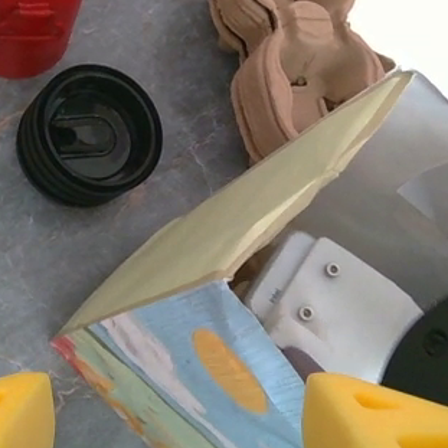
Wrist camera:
Q1. I'm curious how wide the black lid seen at (88, 133) is. In centimetres, please. Leave out the unit.
A1. 9.8

Q2. what is distance between the cup seen at (9, 28) and the black lid seen at (88, 133)
In centimetres, please. Leave out the unit.
A2. 8.4

Q3. From where this photo was taken, how far away is the cup seen at (9, 28)? In centimetres, please. Leave out the unit.
A3. 35.6

